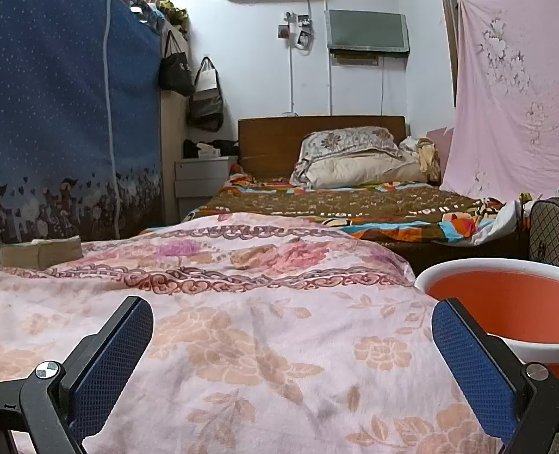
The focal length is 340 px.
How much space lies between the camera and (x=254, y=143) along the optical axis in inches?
105.67

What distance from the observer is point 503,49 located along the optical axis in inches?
47.52

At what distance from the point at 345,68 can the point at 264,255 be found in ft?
8.812

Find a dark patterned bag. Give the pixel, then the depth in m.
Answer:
(558, 231), 0.664 m

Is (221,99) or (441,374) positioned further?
(221,99)

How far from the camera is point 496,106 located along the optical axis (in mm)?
1349

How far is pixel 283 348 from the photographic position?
20.3cm

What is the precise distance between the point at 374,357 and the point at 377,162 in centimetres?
213.5

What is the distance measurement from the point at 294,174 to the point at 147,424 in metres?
2.384

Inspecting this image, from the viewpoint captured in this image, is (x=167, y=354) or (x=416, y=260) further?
(x=416, y=260)

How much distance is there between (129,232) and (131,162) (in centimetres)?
35.2

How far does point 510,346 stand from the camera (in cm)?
20.7

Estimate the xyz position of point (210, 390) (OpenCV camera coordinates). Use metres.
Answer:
(-0.035, 0.084, 0.155)

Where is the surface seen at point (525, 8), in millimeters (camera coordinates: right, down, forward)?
(1102, -954, 946)

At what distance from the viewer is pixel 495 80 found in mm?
1320

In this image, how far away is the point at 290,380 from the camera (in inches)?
6.69

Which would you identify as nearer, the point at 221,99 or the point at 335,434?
the point at 335,434

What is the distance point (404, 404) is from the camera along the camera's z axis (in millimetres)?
151
